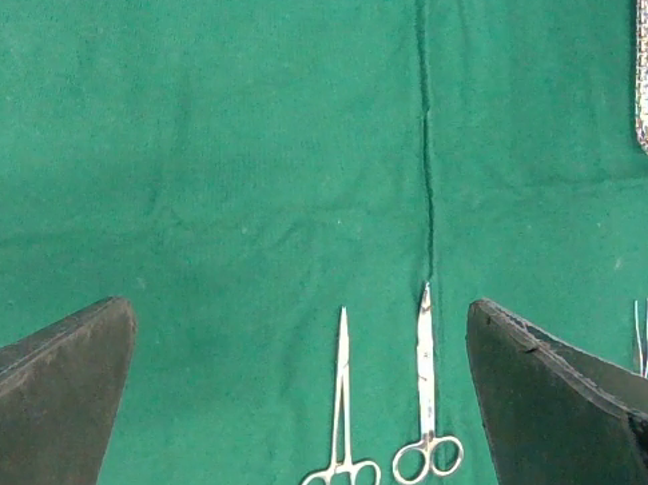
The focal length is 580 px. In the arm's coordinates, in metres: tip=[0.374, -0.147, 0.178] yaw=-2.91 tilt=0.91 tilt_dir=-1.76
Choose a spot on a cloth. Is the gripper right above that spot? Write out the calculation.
Cloth: pixel (247, 119)
Where the gripper would land: (161, 251)
Error right in the image: about 0.046 m
Error up in the image: about 0.069 m
Image right, in the arm's axes = (cos(yaw), sin(yaw)) = (cos(-2.91), sin(-2.91)) = (-0.973, -0.230)
Image up, in the arm's axes = (-sin(yaw), cos(yaw)) = (0.230, -0.973)
Move = error right * image right + error up * image up = 0.046 * (-0.973, -0.230) + 0.069 * (0.230, -0.973) = (-0.029, -0.078) m
Target = tip + move = (0.374, -0.147) + (-0.029, -0.078) = (0.345, -0.225) m
Distance to move = sqrt((-0.029)^2 + (-0.078)^2) = 0.083 m
Lined up (within 0.02 m)? 0.083 >= 0.02, so no
